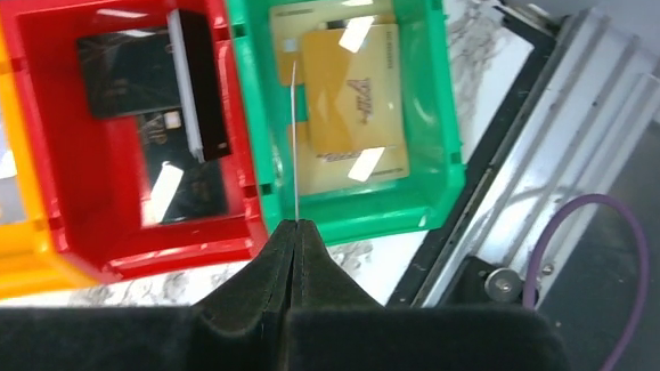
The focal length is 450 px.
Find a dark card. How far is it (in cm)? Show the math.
Pixel: (197, 198)
Edges: (172, 110), (192, 218)
Span in pixels = sqrt((192 - 172)^2 + (218 - 110)^2) = 110 px
True span ≈ 8.1 cm
Distance from the camera = focal length * true span / span in pixels = 450 * 8.1 / 110 = 33.1 cm
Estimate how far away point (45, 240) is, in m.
0.25
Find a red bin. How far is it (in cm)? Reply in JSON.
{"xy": [89, 158], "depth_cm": 29.6}
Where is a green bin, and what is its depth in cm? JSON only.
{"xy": [413, 203], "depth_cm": 31.0}
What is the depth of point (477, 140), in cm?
34.6
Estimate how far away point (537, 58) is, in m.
0.36
